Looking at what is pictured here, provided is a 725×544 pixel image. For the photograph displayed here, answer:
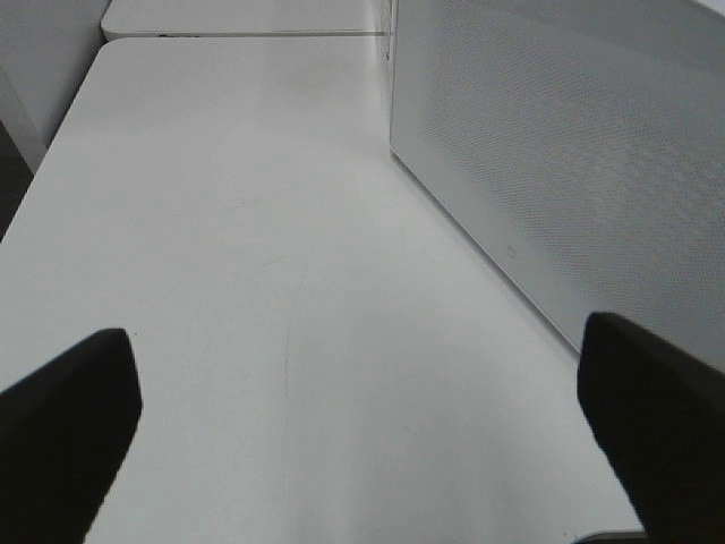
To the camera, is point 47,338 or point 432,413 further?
point 47,338

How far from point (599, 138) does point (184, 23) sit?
1.964 ft

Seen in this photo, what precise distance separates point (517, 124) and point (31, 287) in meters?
0.393

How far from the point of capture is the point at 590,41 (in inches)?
11.66

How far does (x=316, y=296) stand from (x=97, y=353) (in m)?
0.336

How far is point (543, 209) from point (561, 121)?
65 millimetres

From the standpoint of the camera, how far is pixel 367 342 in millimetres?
412

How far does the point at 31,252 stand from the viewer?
47.7 centimetres

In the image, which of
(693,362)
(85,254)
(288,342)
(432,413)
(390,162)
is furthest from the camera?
(390,162)

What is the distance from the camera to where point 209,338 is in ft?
1.367

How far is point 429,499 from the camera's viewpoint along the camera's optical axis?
339mm

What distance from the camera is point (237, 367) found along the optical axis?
1.312 feet

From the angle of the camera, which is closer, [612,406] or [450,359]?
[612,406]

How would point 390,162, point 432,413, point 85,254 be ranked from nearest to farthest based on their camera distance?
point 432,413
point 85,254
point 390,162

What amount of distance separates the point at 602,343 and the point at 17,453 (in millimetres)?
103

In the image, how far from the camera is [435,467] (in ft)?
1.152

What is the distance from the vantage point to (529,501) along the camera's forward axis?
338 mm

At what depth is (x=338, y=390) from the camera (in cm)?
38.7

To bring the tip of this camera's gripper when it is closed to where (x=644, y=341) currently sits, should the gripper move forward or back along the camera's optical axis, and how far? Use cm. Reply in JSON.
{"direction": "back", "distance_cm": 1.8}

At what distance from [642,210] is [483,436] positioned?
171mm

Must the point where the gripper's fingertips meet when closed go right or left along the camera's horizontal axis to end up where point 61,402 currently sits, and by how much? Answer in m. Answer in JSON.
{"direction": "left", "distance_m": 0.050}

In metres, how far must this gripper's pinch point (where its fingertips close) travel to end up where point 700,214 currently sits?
0.231

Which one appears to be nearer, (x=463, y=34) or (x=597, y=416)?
(x=597, y=416)

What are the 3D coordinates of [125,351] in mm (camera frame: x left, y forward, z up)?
(49, 117, -22)

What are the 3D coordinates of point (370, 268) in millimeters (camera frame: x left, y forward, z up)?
(-9, 459, -17)

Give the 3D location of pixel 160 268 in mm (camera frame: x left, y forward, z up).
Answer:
(165, 462, -17)

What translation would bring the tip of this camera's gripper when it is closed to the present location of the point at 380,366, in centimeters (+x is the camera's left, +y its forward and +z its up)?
(-1.4, 27.8, -5.4)
